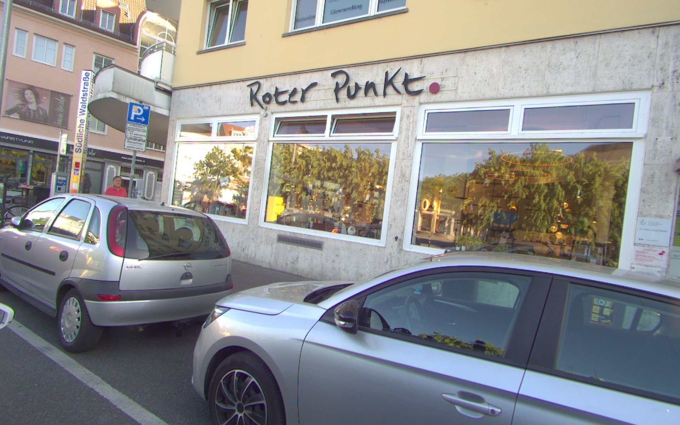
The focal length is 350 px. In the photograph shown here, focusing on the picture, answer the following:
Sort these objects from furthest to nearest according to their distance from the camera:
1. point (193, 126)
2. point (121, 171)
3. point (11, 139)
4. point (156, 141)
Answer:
point (121, 171), point (11, 139), point (156, 141), point (193, 126)

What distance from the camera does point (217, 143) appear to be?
9183 millimetres

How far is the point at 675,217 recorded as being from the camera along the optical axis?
4.55m

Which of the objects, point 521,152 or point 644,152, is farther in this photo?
point 521,152

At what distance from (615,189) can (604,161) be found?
1.90 m

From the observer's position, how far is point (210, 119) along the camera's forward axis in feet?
30.7

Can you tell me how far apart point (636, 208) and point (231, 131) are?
35.5 feet

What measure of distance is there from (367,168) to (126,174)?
20603 mm

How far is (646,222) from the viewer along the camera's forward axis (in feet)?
15.5

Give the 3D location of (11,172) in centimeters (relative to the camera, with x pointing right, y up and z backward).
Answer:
(-2403, 348, -2542)

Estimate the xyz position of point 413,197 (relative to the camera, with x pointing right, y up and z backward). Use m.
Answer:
(1.33, 0.43, -6.42)

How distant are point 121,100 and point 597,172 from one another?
13230 mm

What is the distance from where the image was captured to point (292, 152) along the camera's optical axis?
573 inches

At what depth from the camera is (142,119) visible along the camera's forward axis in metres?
7.56

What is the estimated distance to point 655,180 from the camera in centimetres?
467

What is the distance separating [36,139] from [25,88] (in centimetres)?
292

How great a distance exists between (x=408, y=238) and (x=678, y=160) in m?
3.82

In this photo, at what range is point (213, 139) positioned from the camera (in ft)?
30.4

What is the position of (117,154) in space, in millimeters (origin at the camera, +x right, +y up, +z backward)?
(-15492, 4486, -24114)

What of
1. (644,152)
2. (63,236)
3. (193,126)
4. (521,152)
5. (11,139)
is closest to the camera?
(63,236)

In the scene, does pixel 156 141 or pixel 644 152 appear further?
pixel 156 141

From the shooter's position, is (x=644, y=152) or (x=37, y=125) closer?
(x=644, y=152)

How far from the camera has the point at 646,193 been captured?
4700 mm
